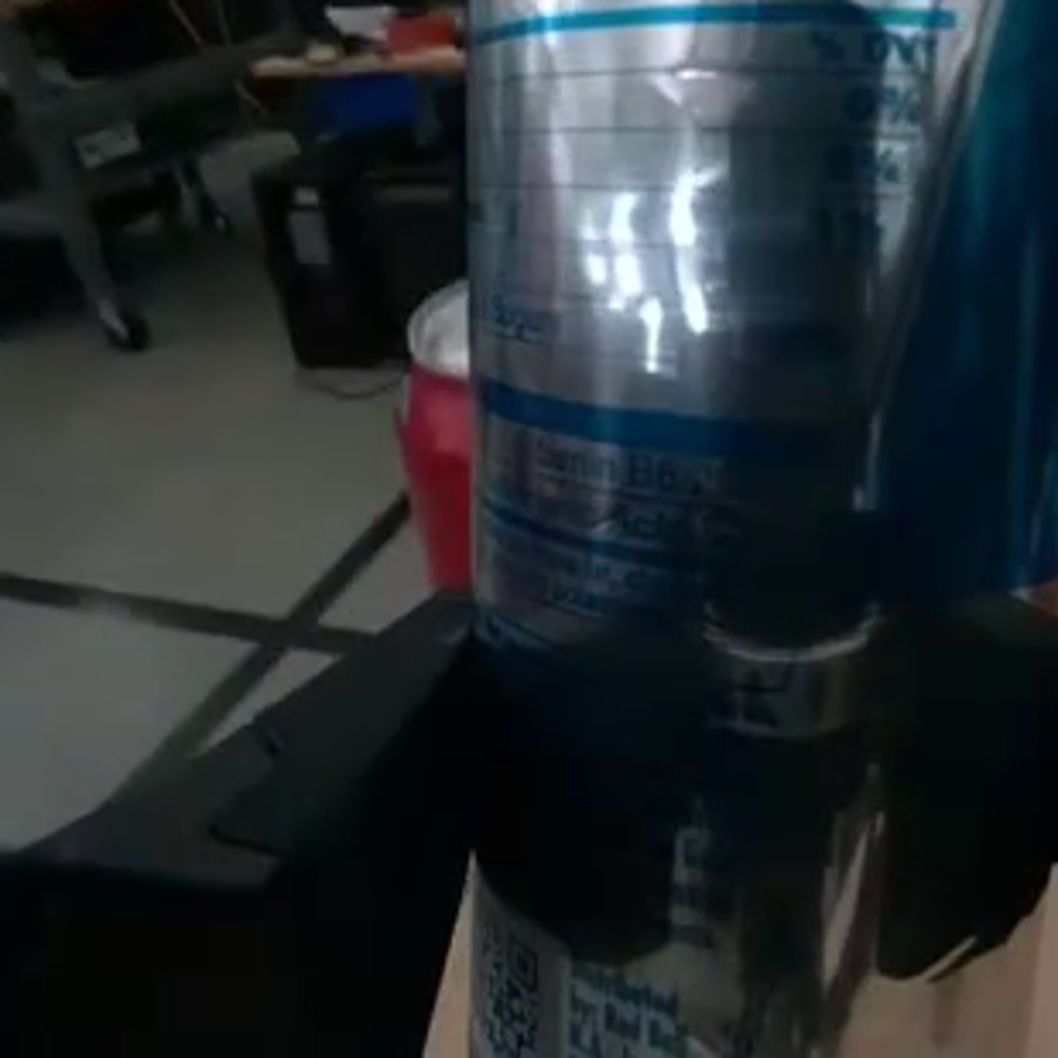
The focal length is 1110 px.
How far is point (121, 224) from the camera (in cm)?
357.8
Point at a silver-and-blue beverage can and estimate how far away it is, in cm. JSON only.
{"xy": [796, 35], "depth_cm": 6.5}
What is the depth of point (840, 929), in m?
0.08
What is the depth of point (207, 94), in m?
3.38
